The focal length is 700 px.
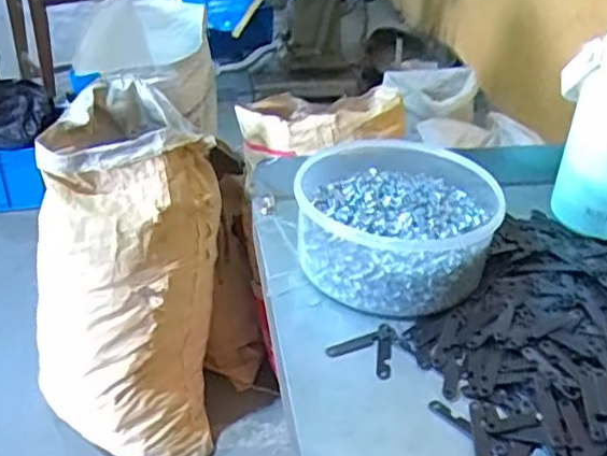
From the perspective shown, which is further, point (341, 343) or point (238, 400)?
point (238, 400)

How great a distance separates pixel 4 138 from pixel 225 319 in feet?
3.426

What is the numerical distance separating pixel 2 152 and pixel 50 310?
0.900 m

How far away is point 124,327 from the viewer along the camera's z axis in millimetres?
1241

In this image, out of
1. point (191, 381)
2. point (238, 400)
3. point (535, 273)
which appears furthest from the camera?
point (238, 400)

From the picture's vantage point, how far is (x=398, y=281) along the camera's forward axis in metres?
0.472

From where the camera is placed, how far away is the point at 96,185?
3.967ft

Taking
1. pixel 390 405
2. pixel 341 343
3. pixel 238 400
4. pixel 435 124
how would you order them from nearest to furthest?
pixel 390 405 < pixel 341 343 < pixel 238 400 < pixel 435 124

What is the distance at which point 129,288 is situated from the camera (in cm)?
121.0

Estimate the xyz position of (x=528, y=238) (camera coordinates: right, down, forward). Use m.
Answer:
(0.185, 0.008, 0.572)

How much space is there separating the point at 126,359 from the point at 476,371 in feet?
3.051

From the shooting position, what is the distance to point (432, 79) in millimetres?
2301

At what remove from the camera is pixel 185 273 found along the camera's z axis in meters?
1.255

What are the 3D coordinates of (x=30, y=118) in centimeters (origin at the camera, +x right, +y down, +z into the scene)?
(-82.5, -33.0, 209.1)

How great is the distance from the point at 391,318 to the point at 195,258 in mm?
808

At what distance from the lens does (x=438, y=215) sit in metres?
0.517

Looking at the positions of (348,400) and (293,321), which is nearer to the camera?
(348,400)

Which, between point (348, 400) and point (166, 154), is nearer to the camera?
point (348, 400)

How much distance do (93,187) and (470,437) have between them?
957 mm

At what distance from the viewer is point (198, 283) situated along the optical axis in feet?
4.228

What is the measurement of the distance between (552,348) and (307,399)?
162 millimetres

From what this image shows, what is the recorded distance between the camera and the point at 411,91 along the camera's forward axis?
2.199 m

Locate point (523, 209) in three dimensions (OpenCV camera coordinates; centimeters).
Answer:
(19.6, -1.7, 62.4)
